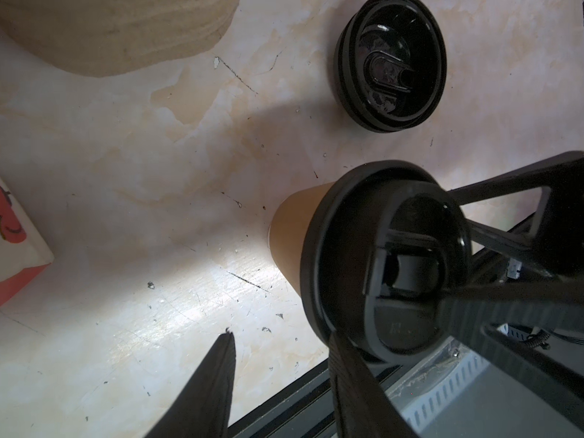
For the TCP to aim directly at the black lid at (x=391, y=52), the required in-plane correction is 92 millimetres right and 105 millimetres up.
The black lid at (x=391, y=52) lies ahead of the gripper tips, along the gripper axis, by 171 millimetres.
